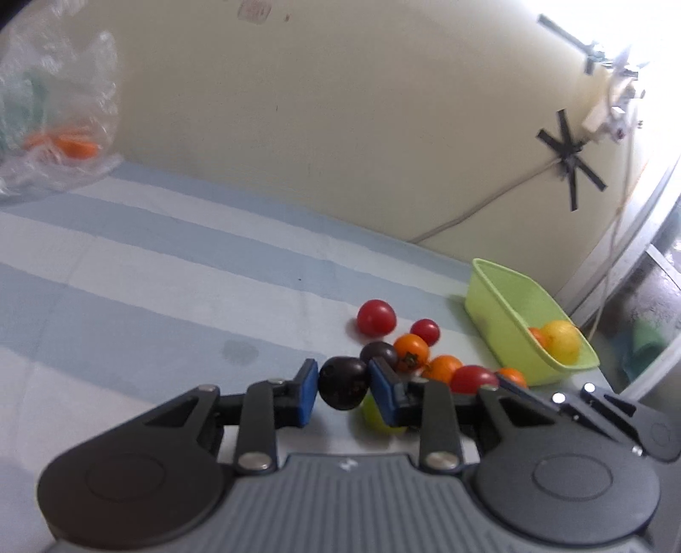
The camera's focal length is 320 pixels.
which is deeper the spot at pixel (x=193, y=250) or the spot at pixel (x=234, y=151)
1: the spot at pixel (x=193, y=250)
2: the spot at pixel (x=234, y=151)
2
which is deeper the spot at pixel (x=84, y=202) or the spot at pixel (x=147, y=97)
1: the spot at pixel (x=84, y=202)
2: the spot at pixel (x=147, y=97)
2
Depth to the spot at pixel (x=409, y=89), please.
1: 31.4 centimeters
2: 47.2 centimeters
1
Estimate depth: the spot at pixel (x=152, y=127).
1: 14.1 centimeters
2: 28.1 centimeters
2
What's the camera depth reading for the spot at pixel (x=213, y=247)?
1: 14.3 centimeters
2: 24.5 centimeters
2
